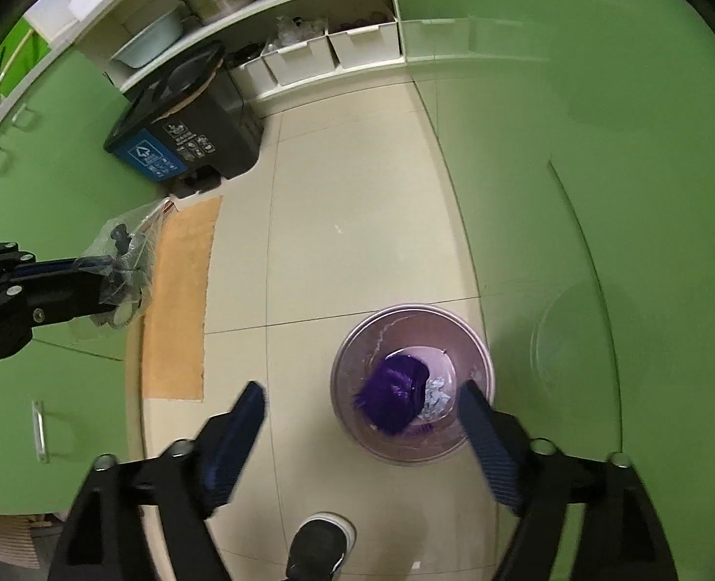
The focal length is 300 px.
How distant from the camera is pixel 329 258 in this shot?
66.1 cm

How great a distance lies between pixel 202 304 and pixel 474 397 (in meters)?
0.76

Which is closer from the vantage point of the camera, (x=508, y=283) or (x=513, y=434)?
(x=513, y=434)

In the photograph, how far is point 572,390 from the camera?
175 millimetres

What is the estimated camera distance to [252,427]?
9.2 cm

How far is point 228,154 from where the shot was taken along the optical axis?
2.493 ft

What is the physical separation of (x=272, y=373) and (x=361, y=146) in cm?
62.0

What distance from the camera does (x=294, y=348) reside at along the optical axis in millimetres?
615

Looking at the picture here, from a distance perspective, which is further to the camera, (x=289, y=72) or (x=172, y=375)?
(x=289, y=72)

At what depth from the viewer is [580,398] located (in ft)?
0.53

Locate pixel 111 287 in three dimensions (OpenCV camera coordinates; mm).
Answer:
(-91, -3, 83)

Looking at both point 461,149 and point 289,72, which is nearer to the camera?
point 461,149

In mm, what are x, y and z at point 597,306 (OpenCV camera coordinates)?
(147, 7, 140)

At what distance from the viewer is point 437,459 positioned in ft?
1.02

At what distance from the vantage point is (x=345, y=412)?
371mm

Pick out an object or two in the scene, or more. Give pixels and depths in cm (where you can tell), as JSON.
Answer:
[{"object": "purple crumpled wrapper", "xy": [393, 394]}, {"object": "orange mat", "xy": [179, 297], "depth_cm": 74.3}, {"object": "bag", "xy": [125, 257]}, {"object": "blue recycling label", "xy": [154, 156], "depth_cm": 66.6}]

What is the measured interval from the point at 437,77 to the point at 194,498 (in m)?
0.61

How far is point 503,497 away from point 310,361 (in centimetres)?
55.6
